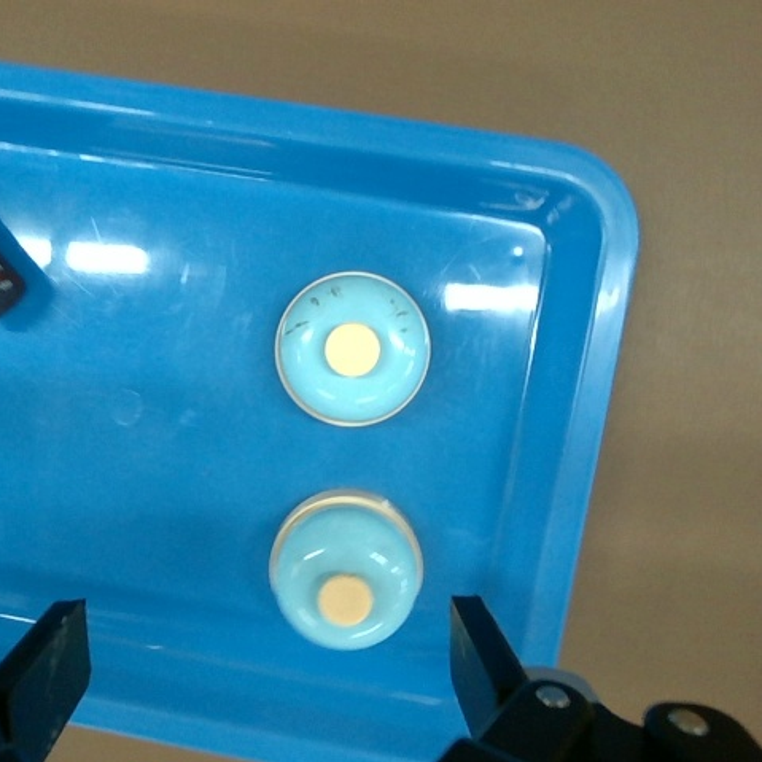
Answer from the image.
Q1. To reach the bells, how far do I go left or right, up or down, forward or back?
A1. 28 mm to the right, 49 mm up, 74 mm forward

